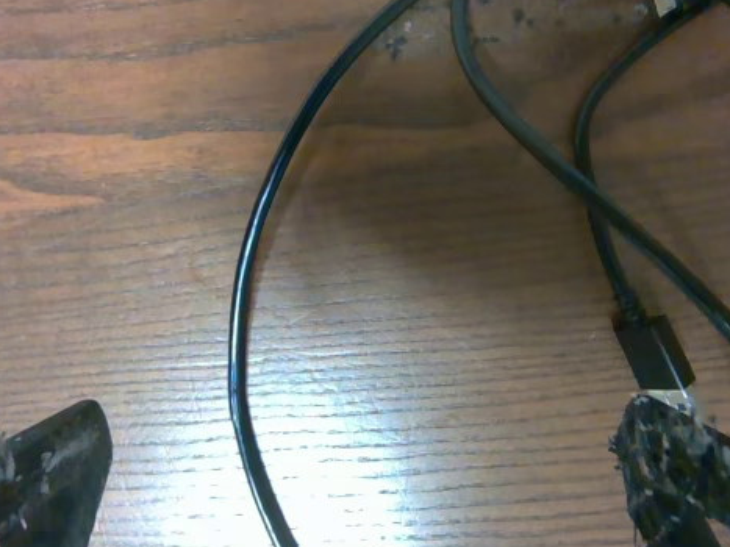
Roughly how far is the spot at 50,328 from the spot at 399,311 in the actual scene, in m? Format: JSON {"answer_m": 0.120}
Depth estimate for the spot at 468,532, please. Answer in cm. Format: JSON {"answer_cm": 16.7}
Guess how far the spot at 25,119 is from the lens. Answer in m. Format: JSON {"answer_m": 0.169}
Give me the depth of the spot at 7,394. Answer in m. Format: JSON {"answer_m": 0.174}
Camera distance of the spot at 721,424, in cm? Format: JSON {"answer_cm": 16.0}
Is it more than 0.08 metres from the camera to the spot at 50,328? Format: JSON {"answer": true}
